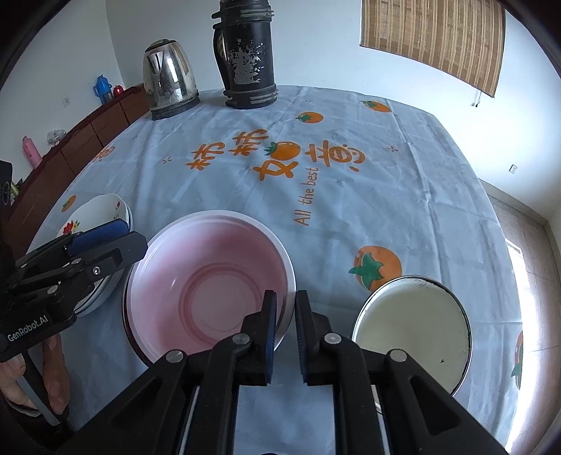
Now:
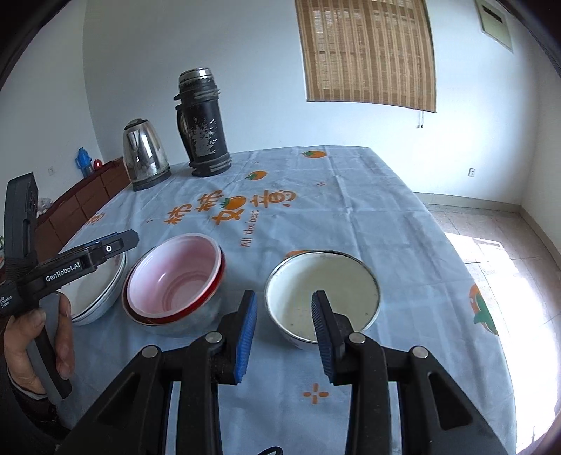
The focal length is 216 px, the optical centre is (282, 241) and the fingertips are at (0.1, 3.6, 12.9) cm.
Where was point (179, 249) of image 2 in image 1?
[208, 231]
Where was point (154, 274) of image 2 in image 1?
[170, 261]
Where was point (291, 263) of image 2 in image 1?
[387, 287]
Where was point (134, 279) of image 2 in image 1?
[141, 267]
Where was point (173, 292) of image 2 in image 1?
[196, 284]
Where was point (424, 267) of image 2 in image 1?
[492, 300]
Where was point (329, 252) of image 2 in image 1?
[429, 280]
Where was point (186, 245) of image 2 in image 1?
[217, 227]
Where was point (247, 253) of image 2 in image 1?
[304, 236]
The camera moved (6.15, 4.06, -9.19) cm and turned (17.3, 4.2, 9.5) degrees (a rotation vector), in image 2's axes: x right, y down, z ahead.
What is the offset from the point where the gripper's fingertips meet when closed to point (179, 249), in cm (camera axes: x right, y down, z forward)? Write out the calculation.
In image 1: (208, 231)
Lens distortion: small
Corrected for the turn = (208, 231) rotated by (-17.3, -4.2, -9.5) degrees = (191, 313)
Shift in y = 313 − 249 = 64 px
Pixels from centre = 313 − 241 = 72 px
Depth = (focal length × move down − pixels from centre × move ahead) / shift = (216 × 4.06 − 72 × (-9.19)) / 64 = (876.96 − (-661.68)) / 64 = 1538.64 / 64 = 24.0 cm
Right of the camera ≈ -12.4 cm
Down from the camera ≈ 1.0 cm
Offset = (right, down, depth) − fingertips = (-12.4, 1.0, 24.0) − (0.1, 3.6, 12.9) = (-12.5, -2.6, 11.1) cm
If I closed now, would that point be between the fingertips? no
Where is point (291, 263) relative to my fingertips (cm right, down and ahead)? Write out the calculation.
In image 1: (387, 287)
Lens distortion: too large to triangulate
Depth ≈ 21.9 cm
Right of the camera = (x − centre x) × depth / focal length = (291 − 282) × 21.9 / 216 = 0.9 cm
Down from the camera = (y − centre y) × depth / focal length = (263 − 241) × 21.9 / 216 = 2.2 cm
Offset = (right, down, depth) − fingertips = (0.9, 2.2, 21.9) − (0.1, 3.6, 12.9) = (0.8, -1.4, 9.0) cm
If I closed now, would that point be between the fingertips? no
